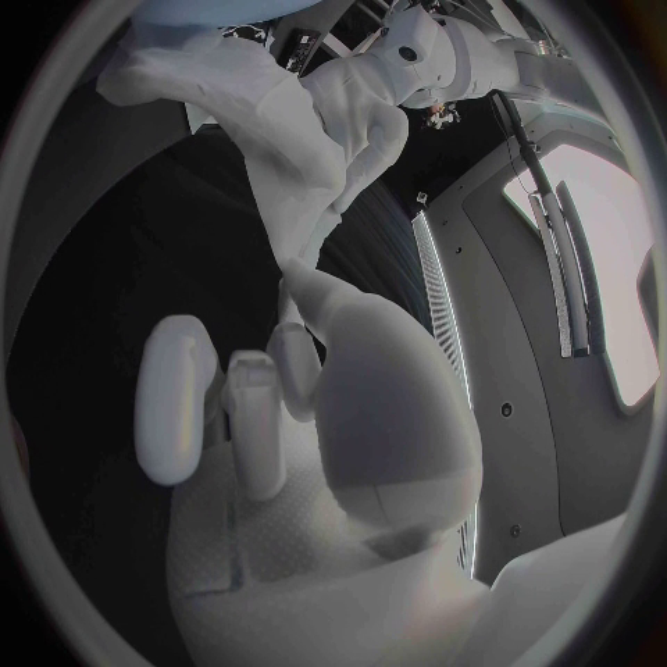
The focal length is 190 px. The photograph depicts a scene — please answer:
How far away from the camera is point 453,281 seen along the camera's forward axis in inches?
60.11

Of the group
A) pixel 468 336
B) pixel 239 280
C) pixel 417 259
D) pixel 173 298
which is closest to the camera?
pixel 173 298

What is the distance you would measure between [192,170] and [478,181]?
2.727 metres

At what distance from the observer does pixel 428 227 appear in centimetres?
217.2

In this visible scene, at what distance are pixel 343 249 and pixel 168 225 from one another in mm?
844

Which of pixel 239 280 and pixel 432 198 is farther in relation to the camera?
pixel 432 198

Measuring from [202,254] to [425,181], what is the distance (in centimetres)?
288.1

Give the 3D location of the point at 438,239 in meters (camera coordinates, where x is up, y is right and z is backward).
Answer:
(0.903, 1.333, -1.922)

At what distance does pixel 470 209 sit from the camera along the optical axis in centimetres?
155.9

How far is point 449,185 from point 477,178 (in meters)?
0.491

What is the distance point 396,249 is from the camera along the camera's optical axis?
156.0 centimetres

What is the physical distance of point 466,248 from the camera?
1495mm

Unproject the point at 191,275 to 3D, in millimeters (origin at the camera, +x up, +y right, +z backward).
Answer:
(123, -367, -414)

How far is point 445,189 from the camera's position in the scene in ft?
6.818

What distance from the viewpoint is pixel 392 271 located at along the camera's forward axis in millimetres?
1320

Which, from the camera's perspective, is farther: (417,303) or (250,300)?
(417,303)

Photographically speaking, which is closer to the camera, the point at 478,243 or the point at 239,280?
the point at 239,280

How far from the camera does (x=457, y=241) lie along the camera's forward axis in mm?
1623

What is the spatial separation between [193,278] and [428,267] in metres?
2.068

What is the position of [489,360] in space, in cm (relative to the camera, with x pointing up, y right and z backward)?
(-15.0, 110.5, -99.0)

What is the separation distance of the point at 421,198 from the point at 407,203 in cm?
22.8

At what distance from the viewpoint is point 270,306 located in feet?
1.834

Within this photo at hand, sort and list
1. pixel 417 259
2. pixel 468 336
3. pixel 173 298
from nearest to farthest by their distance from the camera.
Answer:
1. pixel 173 298
2. pixel 468 336
3. pixel 417 259
